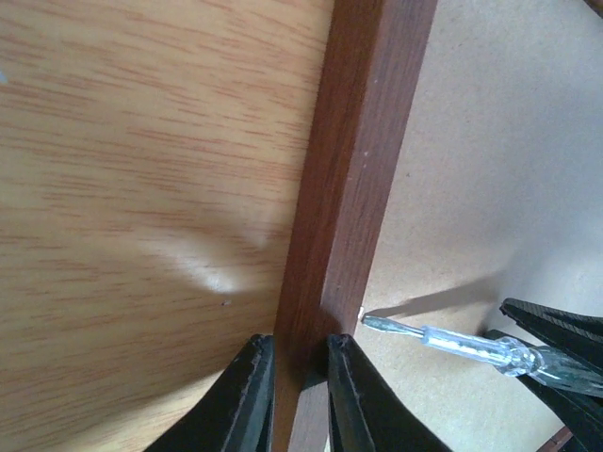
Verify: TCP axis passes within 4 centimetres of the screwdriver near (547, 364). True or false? False.
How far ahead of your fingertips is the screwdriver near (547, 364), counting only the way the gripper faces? 2.8 centimetres.
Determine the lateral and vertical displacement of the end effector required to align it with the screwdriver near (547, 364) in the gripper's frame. 9.0 centimetres to the right / 3.3 centimetres down.
